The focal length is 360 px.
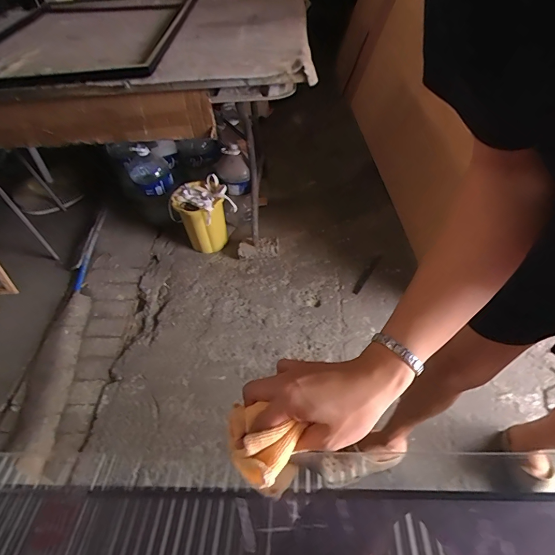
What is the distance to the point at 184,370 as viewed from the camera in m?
1.24

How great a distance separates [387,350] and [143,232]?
5.425ft

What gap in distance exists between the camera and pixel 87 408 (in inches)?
46.74

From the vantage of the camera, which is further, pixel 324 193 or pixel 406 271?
pixel 324 193

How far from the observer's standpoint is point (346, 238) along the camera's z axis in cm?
164.4

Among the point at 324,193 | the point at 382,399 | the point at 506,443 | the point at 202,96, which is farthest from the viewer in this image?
the point at 324,193

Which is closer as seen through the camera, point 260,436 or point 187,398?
point 260,436

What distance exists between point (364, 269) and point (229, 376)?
72.0cm

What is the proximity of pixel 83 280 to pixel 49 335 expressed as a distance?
0.995ft

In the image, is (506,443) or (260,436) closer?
(260,436)

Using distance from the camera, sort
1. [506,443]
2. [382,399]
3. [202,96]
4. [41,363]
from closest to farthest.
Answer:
[382,399], [506,443], [202,96], [41,363]

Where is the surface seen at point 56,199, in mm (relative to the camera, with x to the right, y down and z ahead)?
(-1233, -437, 1991)

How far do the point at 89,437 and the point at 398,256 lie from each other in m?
1.31

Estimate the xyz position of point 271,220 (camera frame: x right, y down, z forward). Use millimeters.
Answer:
(-30, -285, 1799)

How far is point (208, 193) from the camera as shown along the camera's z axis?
4.996 feet

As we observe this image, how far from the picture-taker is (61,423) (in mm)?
1147

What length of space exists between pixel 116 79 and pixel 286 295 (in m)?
0.91

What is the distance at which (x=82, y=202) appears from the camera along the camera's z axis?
2127mm

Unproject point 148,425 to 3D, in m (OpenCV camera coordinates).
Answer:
(-0.407, 0.467, 1.126)

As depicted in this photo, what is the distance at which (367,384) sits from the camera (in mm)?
303

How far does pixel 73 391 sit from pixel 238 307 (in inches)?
25.25

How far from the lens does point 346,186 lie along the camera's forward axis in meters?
2.02

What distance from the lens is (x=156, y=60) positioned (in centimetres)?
107.3
